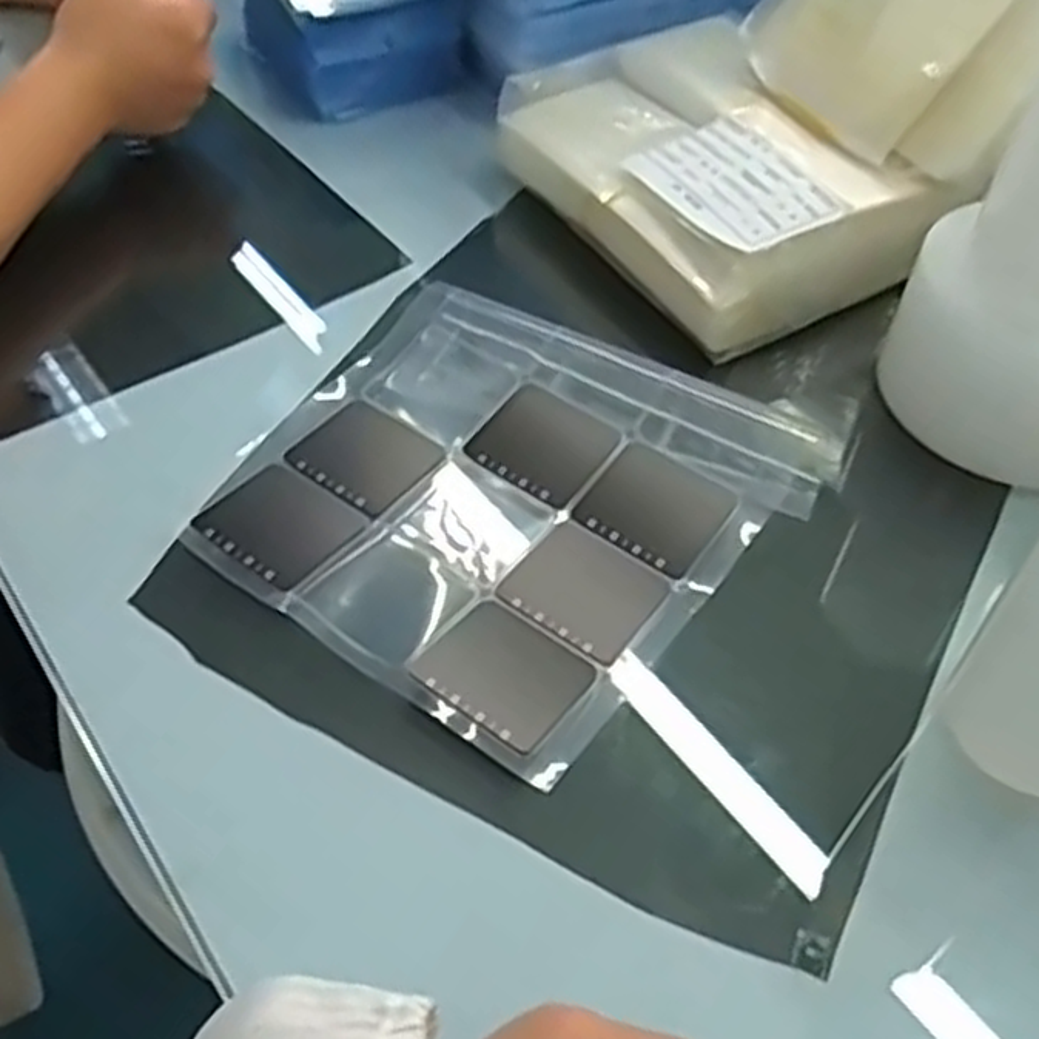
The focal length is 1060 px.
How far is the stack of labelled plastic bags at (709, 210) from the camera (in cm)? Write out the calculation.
Opposite edges: (564, 62), (861, 302)
Physical size ≈ 20.4 cm
Size in pixels = √((861 − 564)² + (302 − 62)²) = 382 px
Depth = focal length × physical size ÷ size in pixels = 1060 × 20.4 ÷ 382 = 56.6 cm
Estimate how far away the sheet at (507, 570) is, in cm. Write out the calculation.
Opposite edges: (315, 392), (676, 638)
Physical size ≈ 18.8 cm
Size in pixels = √((676 − 315)² + (638 − 392)²) = 437 px
Depth = focal length × physical size ÷ size in pixels = 1060 × 18.8 ÷ 437 = 45.6 cm
